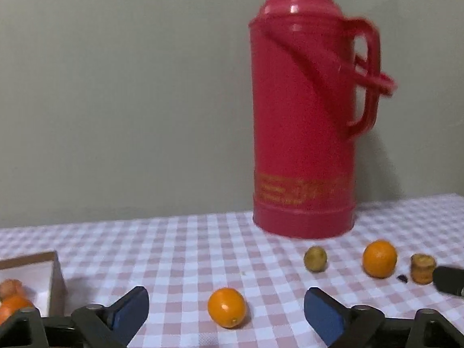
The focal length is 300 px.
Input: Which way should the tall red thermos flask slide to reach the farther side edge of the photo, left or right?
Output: left
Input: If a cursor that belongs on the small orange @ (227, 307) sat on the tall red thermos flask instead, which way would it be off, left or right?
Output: right
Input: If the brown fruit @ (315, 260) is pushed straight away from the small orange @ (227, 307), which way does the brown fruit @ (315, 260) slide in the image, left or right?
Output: right
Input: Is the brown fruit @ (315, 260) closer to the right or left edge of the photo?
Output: right
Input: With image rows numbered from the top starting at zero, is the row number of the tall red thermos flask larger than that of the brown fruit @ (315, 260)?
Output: no
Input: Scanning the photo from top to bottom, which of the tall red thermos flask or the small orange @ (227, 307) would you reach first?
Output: the tall red thermos flask
